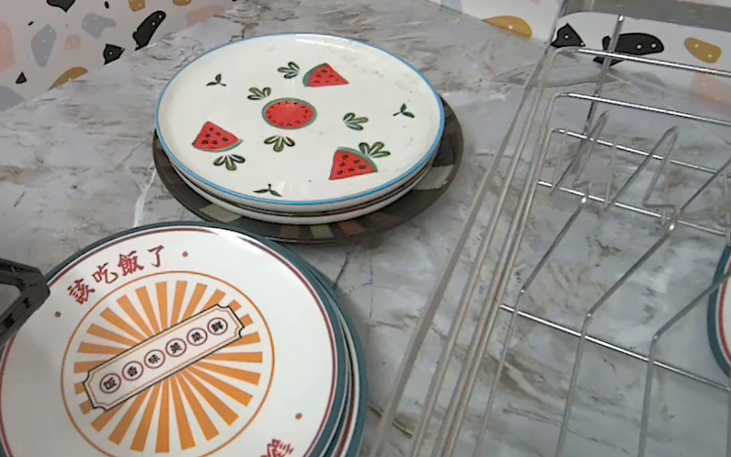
Operator: Give me the range from the camera to the rack at pixel <715, 13>. Use cm. Tell me briefly.
Robot: Close to 42.1 cm.
Operator: Which of these is closer to the viewer: the spot at <464, 77> or the spot at <394, 267>? Tell me briefly.
Robot: Looks like the spot at <394, 267>.
Operator: Which is farther away in this picture, the spot at <413, 252> or the spot at <97, 335>? Tell me briefly.
Robot: The spot at <413, 252> is deeper.
